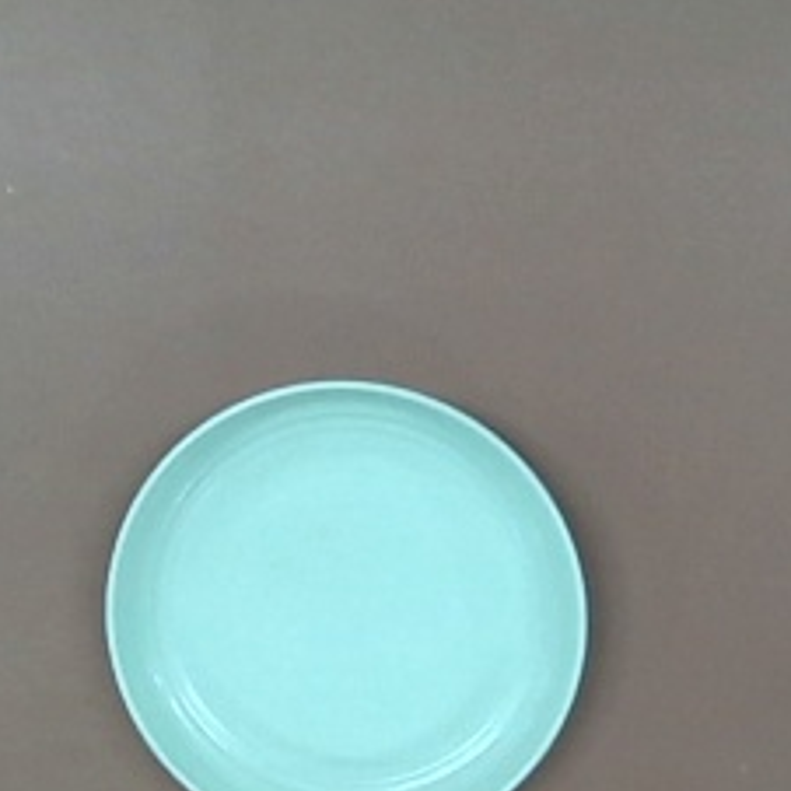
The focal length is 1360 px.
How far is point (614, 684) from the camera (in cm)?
58.5
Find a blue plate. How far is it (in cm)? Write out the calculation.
Pixel: (348, 582)
Edge pixels: (106, 616), (586, 616)
Apparent size = 586 - 106 = 480 px
Actual size ≈ 19.9 cm
Distance from the camera = focal length · actual size / apparent size = 1360 · 19.9 / 480 = 56.4 cm
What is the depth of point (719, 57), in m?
0.532
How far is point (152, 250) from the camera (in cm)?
55.8
